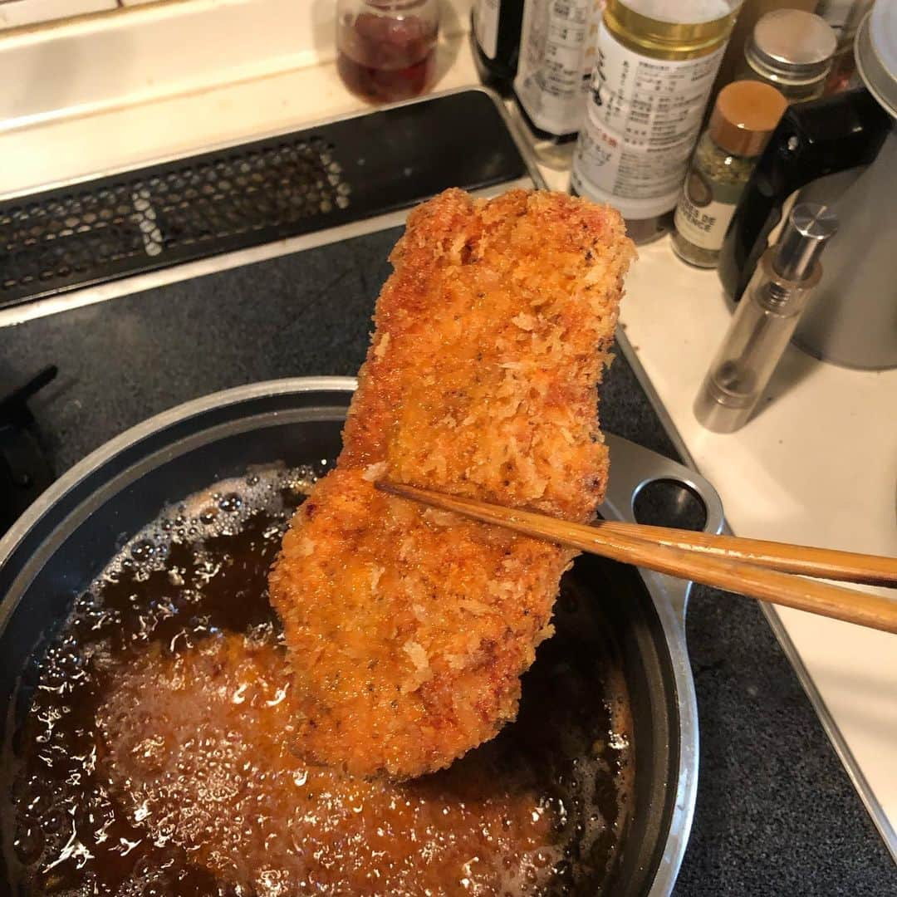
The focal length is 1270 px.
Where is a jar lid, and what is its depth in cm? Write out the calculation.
Location: (793, 44)
Edges: (752, 36), (834, 51)
Size in pixels = sqrt((834 - 752)**2 + (51 - 36)**2) = 83 px
True size ~ 4.1 cm
Distance = focal length * true size / size in pixels = 1270 * 4.1 / 83 = 62.7 cm
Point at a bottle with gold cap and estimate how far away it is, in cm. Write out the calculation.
Location: (723, 167)
Edges: (685, 260), (757, 80)
Size in pixels = sqrt((757 - 685)**2 + (260 - 80)**2) = 194 px
True size ~ 9.8 cm
Distance = focal length * true size / size in pixels = 1270 * 9.8 / 194 = 64.2 cm
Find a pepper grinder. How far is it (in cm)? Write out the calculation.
Location: (764, 320)
Edges: (713, 428), (821, 204)
Size in pixels = sqrt((821 - 713)**2 + (428 - 204)**2) = 249 px
True size ~ 12.1 cm
Distance = focal length * true size / size in pixels = 1270 * 12.1 / 249 = 61.7 cm
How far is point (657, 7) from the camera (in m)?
0.61
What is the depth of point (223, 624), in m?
0.61
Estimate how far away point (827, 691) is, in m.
0.60
